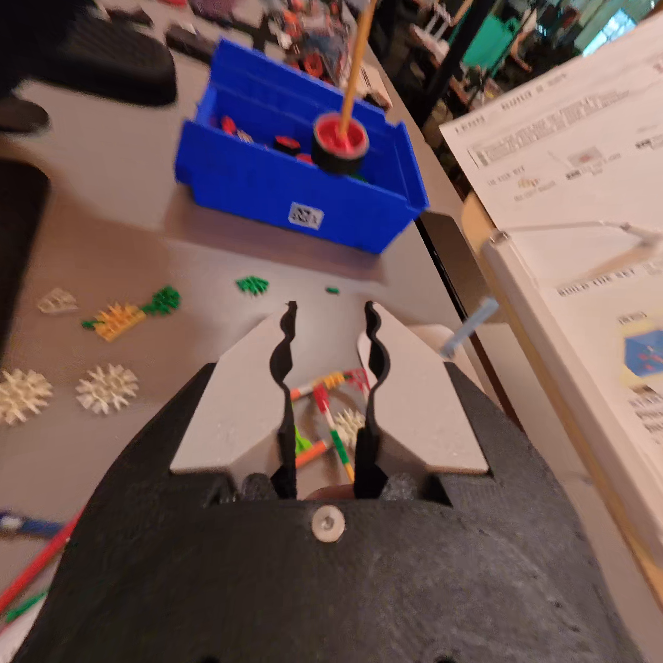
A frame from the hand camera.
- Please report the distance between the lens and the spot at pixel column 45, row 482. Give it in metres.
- 0.188 metres.
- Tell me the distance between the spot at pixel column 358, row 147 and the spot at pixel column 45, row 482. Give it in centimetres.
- 31.5 centimetres.
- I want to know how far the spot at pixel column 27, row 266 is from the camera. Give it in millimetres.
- 246 millimetres.
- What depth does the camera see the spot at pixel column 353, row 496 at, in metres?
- 0.247 metres.
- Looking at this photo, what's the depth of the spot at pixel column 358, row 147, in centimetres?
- 19.7 centimetres.
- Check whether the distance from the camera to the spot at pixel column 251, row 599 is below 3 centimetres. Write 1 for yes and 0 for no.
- 0
